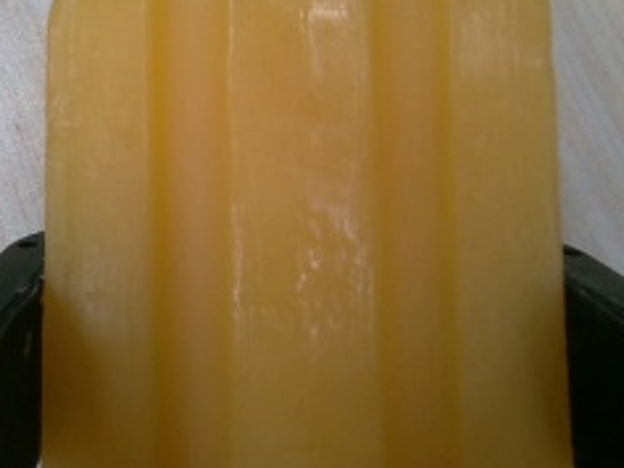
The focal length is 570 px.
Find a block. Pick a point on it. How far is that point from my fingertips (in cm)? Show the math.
Where the fingertips would meet: at (276, 251), depth ~ 11.2 cm
Block: at (306, 230), depth ~ 7.5 cm
Forward = object depth - fingertip depth = 7.5 - 11.2 = -3.7 cm
Right of the fingertips ~ 0.1 cm
Down from the fingertips ~ -0.5 cm
Straight-line distance = sqrt(forward**2 + right**2 + down**2) = sqrt((-3.7)**2 + 0.1**2 + (-0.5)**2) = 3.7 cm
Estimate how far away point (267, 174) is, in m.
0.075
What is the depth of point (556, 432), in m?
0.075
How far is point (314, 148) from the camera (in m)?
0.076
